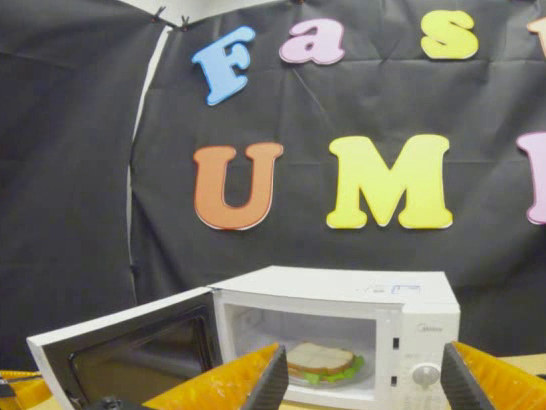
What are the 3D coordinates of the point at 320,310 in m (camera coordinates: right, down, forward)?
(0.068, 0.184, 0.463)

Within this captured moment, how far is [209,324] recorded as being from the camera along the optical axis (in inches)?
20.42

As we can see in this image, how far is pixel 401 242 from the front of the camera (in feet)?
2.61

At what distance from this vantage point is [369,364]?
54.6 cm

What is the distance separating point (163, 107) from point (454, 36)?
3.517 feet

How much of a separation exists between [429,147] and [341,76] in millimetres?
387

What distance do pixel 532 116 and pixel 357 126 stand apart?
1.753 feet

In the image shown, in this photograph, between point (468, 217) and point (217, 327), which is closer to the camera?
point (217, 327)

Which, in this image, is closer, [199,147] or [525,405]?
[525,405]

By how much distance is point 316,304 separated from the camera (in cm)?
46.5

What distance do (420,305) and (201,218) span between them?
785 mm

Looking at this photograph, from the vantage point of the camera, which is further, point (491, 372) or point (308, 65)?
point (308, 65)

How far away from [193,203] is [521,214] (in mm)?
991

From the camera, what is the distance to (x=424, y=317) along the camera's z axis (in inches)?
14.37

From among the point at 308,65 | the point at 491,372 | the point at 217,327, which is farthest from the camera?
the point at 308,65

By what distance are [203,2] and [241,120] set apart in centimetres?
88.6

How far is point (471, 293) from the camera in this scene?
27.01 inches

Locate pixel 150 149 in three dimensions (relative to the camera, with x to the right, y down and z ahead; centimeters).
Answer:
(-46.7, -23.1, 111.5)

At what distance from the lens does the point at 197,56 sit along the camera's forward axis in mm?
1156

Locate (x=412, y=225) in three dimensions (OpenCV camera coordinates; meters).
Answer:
(0.372, 0.061, 0.793)

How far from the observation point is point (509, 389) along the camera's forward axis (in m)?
0.07

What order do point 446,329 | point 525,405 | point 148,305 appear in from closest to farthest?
point 525,405 → point 446,329 → point 148,305

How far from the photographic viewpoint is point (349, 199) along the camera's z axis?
877mm
